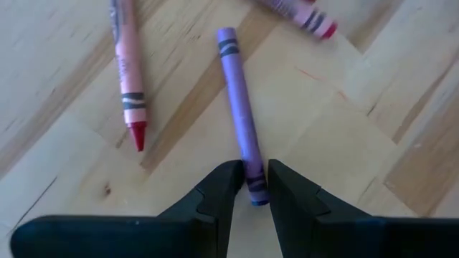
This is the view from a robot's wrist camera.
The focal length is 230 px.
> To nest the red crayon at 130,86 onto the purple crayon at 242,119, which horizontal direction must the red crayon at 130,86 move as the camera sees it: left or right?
right
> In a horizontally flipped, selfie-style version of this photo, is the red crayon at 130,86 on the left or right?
right
